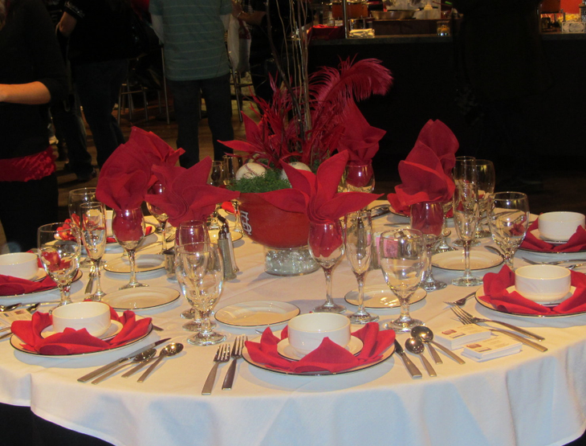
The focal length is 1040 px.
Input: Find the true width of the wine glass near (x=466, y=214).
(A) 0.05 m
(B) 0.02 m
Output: (A)
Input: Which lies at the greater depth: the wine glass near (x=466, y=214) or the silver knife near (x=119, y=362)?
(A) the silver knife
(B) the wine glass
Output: (B)
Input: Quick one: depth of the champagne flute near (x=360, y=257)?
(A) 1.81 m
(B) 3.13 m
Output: (A)
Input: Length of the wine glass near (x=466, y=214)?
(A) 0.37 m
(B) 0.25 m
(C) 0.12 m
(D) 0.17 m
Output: (B)
